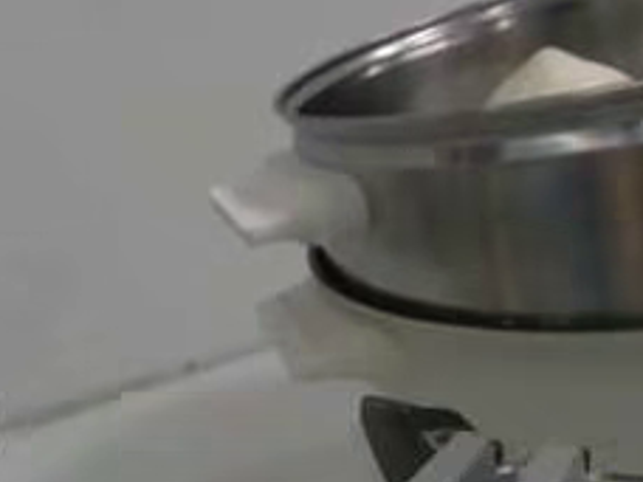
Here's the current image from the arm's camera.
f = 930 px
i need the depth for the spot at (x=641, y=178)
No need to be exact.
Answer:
roughly 28 cm
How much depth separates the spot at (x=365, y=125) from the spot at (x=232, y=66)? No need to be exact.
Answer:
roughly 34 cm
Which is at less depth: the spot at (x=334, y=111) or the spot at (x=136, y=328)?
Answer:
the spot at (x=334, y=111)
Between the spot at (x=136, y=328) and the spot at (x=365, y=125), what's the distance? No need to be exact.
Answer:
roughly 41 cm
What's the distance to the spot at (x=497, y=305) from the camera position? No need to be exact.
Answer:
roughly 31 cm
